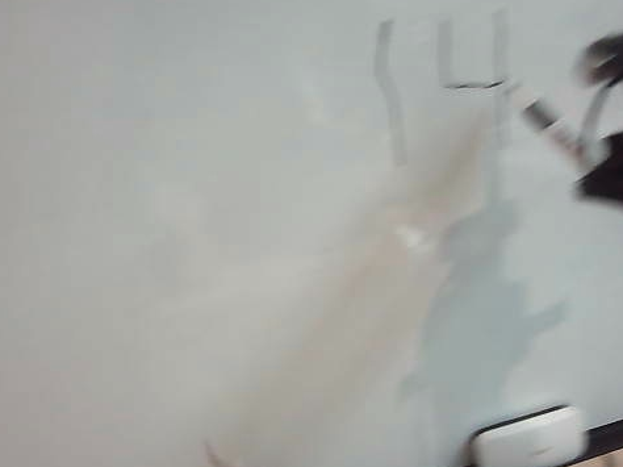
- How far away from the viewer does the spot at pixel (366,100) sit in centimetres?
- 54.0 centimeters
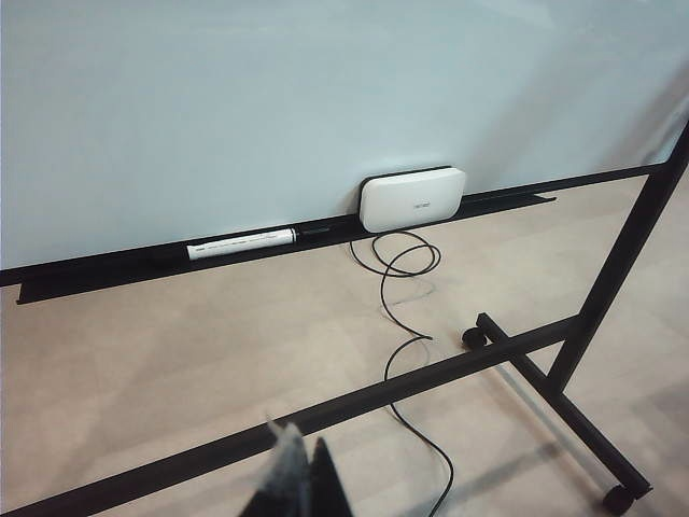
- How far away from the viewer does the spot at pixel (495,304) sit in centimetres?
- 149.3 centimeters
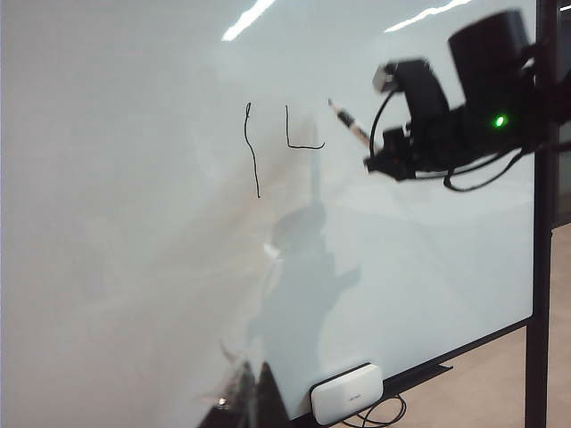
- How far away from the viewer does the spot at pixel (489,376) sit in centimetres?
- 172.5 centimeters
